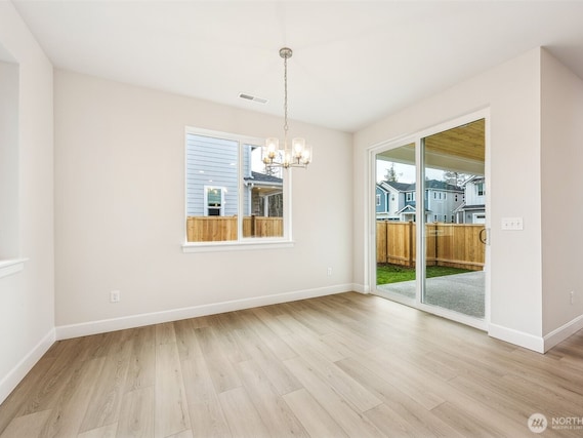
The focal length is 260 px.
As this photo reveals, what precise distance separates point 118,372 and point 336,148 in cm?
407

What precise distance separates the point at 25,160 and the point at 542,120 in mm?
4495

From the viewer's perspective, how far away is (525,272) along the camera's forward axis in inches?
96.5

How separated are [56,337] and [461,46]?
15.9 ft

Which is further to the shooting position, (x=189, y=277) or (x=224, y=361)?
(x=189, y=277)

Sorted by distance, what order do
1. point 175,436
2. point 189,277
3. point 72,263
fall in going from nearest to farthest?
point 175,436, point 72,263, point 189,277

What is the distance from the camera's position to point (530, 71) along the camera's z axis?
2.41m

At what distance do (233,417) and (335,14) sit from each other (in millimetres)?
2912

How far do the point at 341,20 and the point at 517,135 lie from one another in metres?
2.01

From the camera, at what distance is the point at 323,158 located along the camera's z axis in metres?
4.35

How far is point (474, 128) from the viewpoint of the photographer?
296 centimetres

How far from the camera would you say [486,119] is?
9.12 feet

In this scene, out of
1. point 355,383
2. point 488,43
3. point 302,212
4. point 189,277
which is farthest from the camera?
point 302,212

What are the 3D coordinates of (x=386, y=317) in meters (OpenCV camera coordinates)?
(1.21, 1.25, 3.28)

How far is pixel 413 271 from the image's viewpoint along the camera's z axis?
151 inches

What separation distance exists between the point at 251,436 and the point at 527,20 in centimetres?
354

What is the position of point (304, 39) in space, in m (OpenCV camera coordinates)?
(0.12, -1.56, 2.26)

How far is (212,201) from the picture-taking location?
3.59 meters

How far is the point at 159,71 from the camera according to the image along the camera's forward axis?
2.76 m

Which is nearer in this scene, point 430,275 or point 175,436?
point 175,436

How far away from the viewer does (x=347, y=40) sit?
229 centimetres

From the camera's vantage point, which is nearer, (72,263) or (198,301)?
(72,263)

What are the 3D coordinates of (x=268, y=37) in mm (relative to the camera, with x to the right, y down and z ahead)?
(-193, -1564, 2243)
